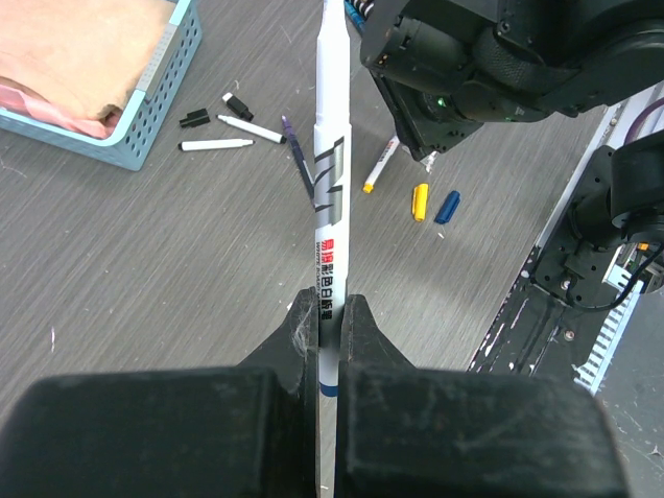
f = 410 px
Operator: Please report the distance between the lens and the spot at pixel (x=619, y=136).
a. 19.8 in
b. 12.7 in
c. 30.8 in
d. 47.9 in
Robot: a. 19.8 in
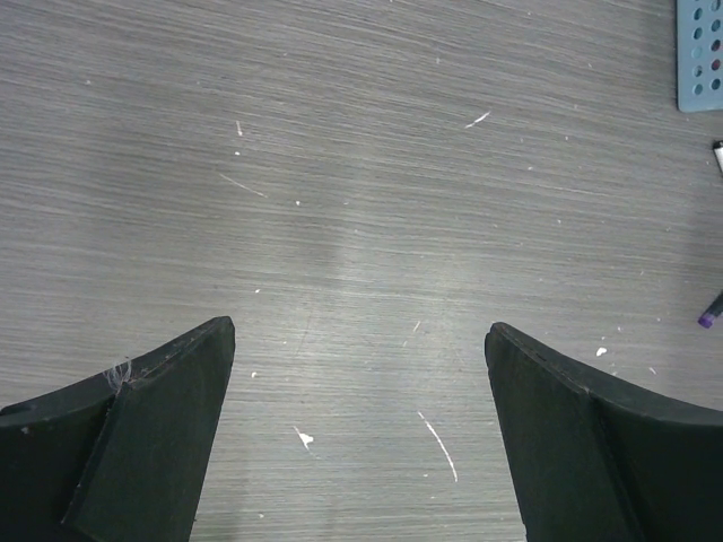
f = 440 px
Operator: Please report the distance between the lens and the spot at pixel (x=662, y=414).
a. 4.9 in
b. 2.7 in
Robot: b. 2.7 in
